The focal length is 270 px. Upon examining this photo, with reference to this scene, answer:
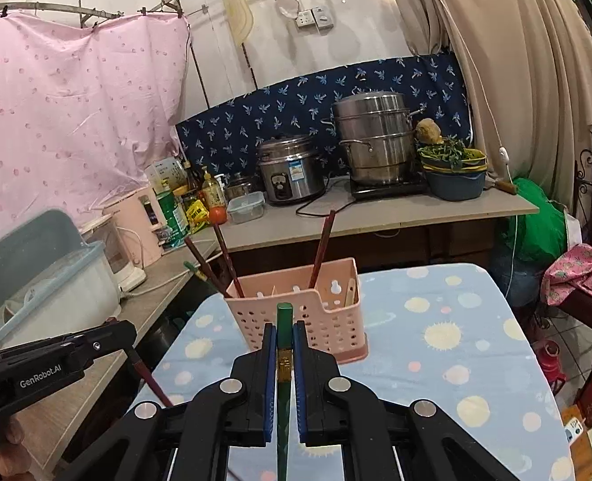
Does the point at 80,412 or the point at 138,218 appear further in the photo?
the point at 138,218

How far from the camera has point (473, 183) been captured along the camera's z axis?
2.376ft

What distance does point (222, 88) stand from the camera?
126.7 cm

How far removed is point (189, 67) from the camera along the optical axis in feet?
4.020

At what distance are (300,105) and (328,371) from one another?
126.3 cm

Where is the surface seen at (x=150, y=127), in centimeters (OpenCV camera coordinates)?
(-66.7, -54.6, 108.6)

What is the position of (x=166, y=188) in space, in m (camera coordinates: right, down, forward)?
(-0.548, -0.229, 1.073)

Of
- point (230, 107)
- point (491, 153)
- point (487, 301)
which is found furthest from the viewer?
point (230, 107)

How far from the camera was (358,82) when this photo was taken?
3.511 ft

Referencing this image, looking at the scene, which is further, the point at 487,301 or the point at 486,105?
the point at 486,105

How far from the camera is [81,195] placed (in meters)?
0.726

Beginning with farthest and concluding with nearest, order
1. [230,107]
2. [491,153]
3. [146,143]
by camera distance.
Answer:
[230,107] > [146,143] > [491,153]

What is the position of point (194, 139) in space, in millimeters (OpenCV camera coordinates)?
(-524, -543, 1318)

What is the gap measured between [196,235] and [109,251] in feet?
1.213

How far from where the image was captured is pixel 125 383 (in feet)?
2.134

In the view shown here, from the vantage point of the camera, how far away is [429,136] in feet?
2.960

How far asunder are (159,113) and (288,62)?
2.193ft

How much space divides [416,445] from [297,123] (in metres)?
1.299

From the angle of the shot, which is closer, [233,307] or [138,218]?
[233,307]

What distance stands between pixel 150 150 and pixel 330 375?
4.438 feet

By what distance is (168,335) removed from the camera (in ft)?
2.370

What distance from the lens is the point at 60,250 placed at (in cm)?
54.9

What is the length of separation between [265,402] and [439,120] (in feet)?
4.162
